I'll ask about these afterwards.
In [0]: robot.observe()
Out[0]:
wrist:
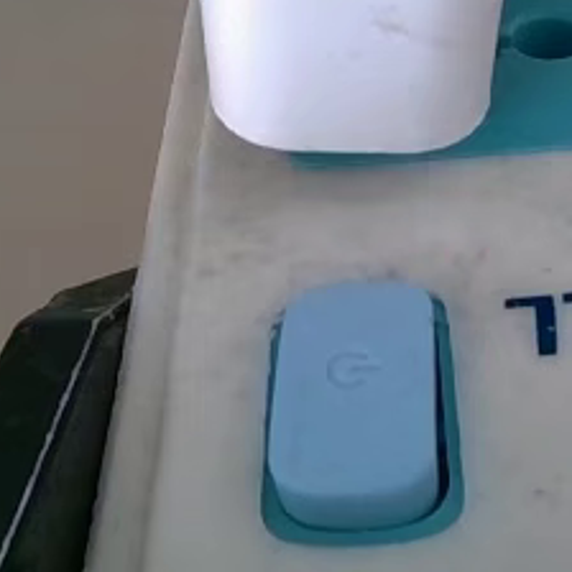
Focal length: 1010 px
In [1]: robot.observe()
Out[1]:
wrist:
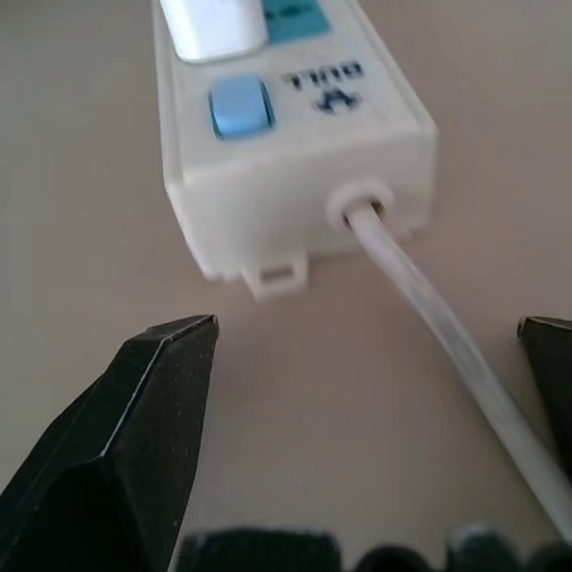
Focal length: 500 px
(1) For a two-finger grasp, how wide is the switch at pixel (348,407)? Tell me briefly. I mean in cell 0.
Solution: Close to 0.012 m.
